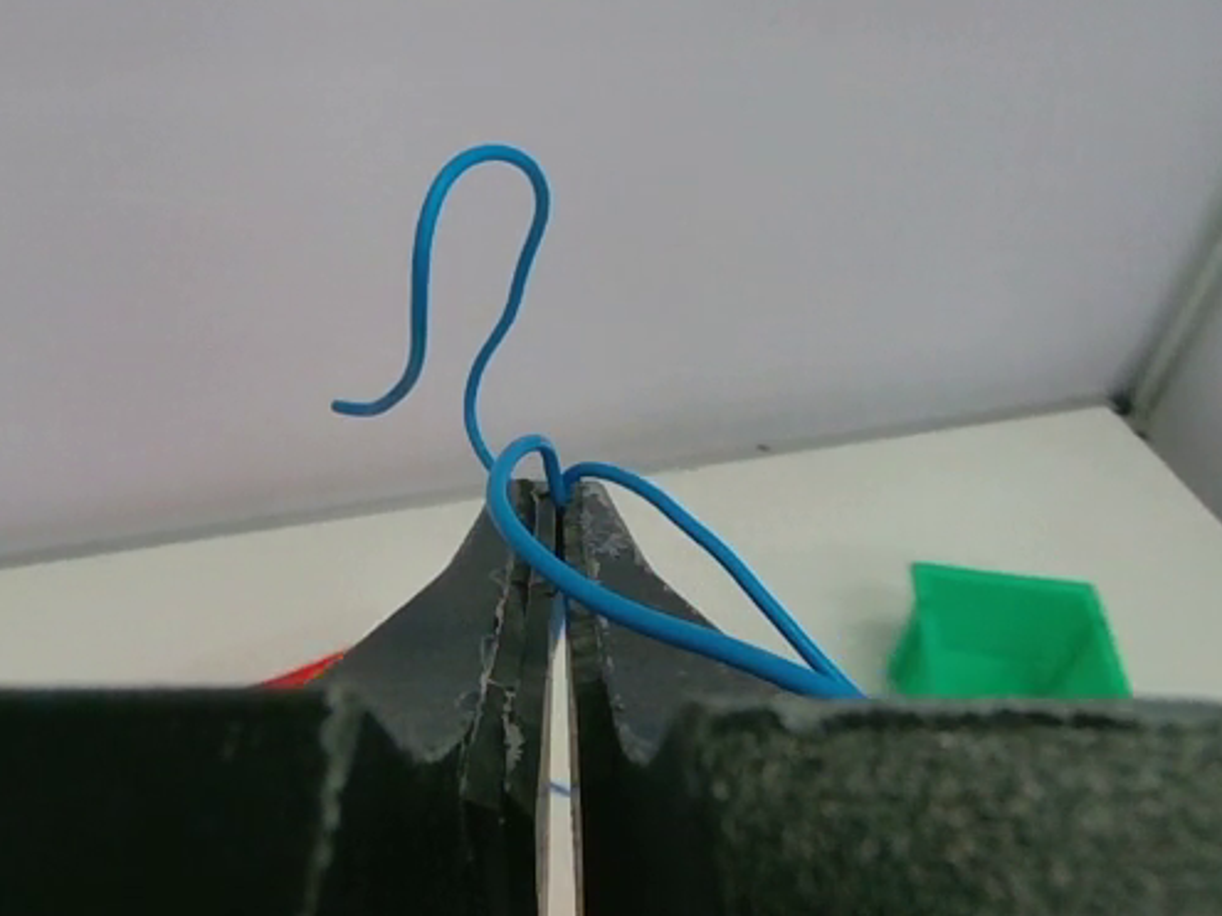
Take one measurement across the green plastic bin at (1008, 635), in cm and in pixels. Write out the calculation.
Physical size ≈ 12.8 cm
Opposite edges: (906, 628), (1111, 641)
Size in the image = √((1111 - 906)² + (641 - 628)²) = 205 px
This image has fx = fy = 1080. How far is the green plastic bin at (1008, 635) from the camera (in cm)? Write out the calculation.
Depth = focal length × physical size / size in the image = 1080 × 12.8 / 205 = 67.4 cm
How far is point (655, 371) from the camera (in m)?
0.81
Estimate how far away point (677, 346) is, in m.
0.80
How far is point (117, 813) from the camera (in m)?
0.03
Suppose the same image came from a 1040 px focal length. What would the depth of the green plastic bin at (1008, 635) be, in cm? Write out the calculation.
Depth = focal length × physical size / size in the image = 1040 × 12.8 / 205 = 64.9 cm
